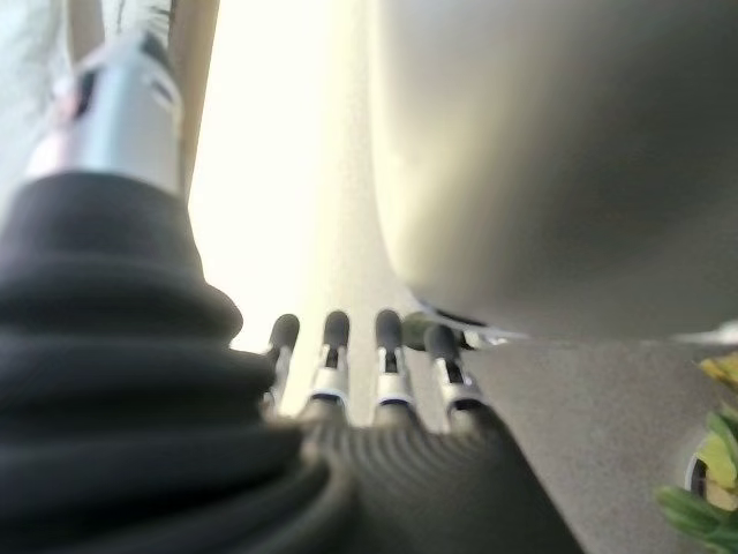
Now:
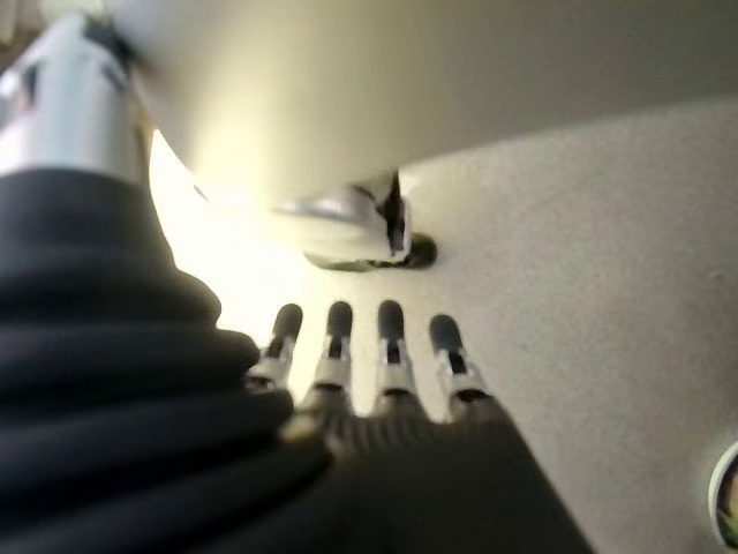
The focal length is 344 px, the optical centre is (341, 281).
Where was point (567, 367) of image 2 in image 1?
[524, 364]
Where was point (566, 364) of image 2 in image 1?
[522, 361]
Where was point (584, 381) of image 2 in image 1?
[541, 376]
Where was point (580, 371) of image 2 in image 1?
[536, 367]
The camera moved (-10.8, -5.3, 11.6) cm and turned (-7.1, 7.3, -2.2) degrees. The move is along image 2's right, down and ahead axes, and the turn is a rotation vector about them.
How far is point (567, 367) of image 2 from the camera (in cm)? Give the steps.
In image 1: (524, 364)
Lens distortion: small
Without the rotation = (524, 364) rotated by (7.1, -7.3, 2.2) degrees = (466, 322)
Parallax in x = 466 - 567 = -101 px
Pixels from centre = 466 - 341 = 125 px
Depth = (focal length × move right - pixels from centre × move ahead) / parallax = (344 × (-10.8) - 125 × 11.6) / (-101) = (-3715.2 - 1450) / (-101) = -5165.2 / (-101) = 51.1 cm
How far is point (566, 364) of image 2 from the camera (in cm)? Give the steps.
In image 1: (522, 361)
Lens distortion: small
Without the rotation = (522, 361) rotated by (7.1, -7.3, 2.2) degrees = (464, 319)
Parallax in x = 464 - 566 = -102 px
Pixels from centre = 464 - 341 = 123 px
Depth = (focal length × move right - pixels from centre × move ahead) / parallax = (344 × (-10.8) - 123 × 11.6) / (-102) = (-3715.2 - 1426.8) / (-102) = -5142 / (-102) = 50.4 cm
